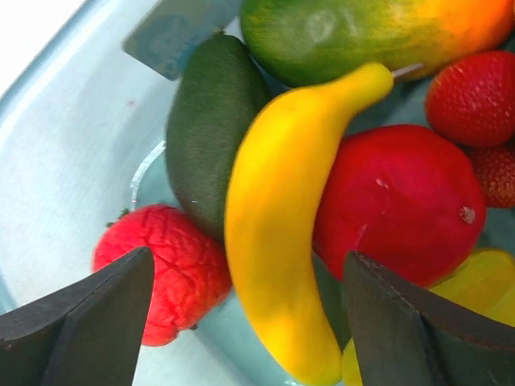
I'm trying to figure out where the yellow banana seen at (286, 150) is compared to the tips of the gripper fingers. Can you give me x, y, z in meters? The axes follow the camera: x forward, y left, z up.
(-0.003, -0.014, 0.038)
